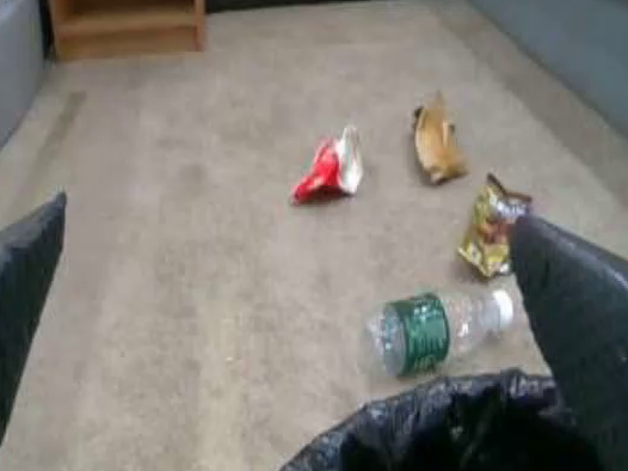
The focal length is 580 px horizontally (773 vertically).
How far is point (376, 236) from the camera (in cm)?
87.1
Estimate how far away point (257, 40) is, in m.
1.61
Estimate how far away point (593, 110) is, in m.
1.15
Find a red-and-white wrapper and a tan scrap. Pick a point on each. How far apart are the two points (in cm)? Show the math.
Red-and-white wrapper: pixel (327, 169), depth: about 93.8 cm
Tan scrap: pixel (437, 141), depth: about 100.9 cm
Gap in the image plane: about 20.5 cm
Depth gap = 100.9 - 93.8 = 7.1 cm
Straight-line distance = sqrt(gap in the image plane^2 + depth gap^2) = sqrt(20.5^2 + 7.1^2) = 21.7 cm
